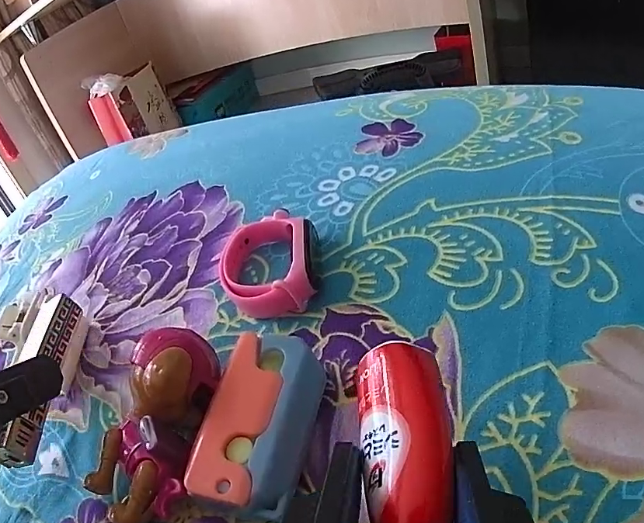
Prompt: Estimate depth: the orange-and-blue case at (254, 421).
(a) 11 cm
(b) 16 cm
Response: b

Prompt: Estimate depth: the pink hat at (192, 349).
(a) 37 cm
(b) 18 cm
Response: b

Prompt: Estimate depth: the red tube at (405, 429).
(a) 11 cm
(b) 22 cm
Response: a

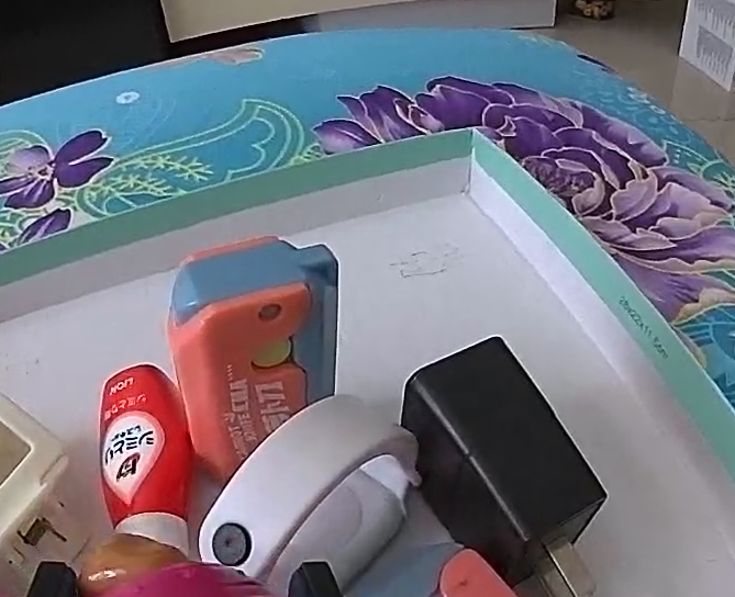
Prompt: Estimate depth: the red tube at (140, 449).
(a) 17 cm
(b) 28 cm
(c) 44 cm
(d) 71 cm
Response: a

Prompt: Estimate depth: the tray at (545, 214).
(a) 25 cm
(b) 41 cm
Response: a

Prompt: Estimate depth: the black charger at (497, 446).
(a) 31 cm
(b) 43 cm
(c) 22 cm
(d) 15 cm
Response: d

